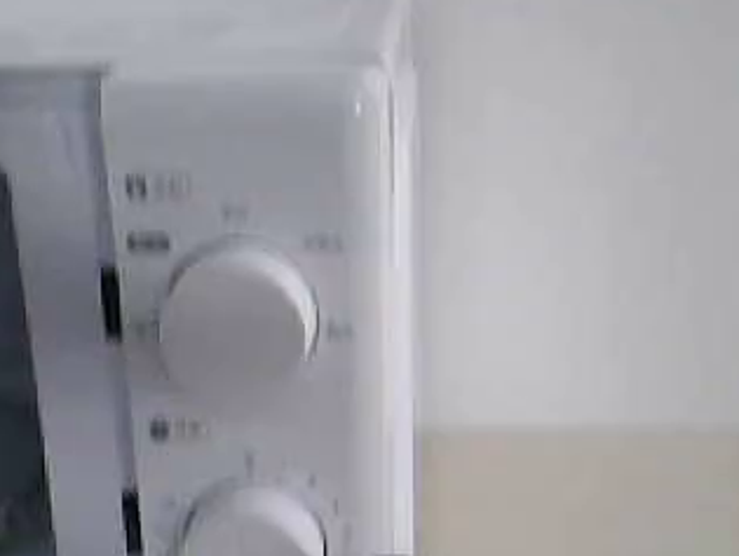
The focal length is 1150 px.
1. From the surface at 383,465, how far is the surface at 214,125? Tell me briefly.
Best guess: 0.116 metres.
2. Say the depth of the surface at 214,125. Tell me briefly.
Approximately 0.327 metres.
3. Which sits further from the lens, the surface at 383,465 or the surface at 615,477? Answer in a sentence.
That would be the surface at 615,477.
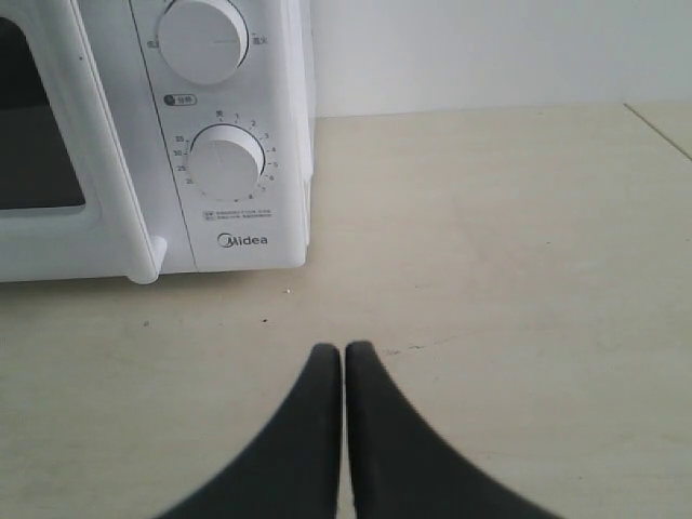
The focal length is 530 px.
4. From the surface at 240,480, how far is the surface at 262,36? Tell me briefly.
Best guess: 0.269 metres.
5. Say the depth of the surface at 689,16. Tell me briefly.
Approximately 0.614 metres.
6. Which sits further from the lens, the surface at 381,316 or the surface at 240,480? Answer in a sentence.
That would be the surface at 381,316.
